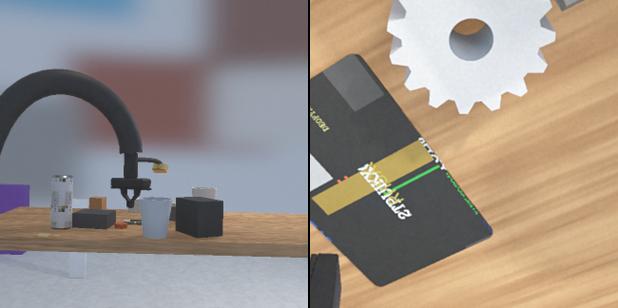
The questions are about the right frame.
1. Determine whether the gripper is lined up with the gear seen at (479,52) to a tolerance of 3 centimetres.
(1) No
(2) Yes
1
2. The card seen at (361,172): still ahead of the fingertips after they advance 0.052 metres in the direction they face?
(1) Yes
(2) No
2
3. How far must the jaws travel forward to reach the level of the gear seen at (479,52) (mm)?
26 millimetres
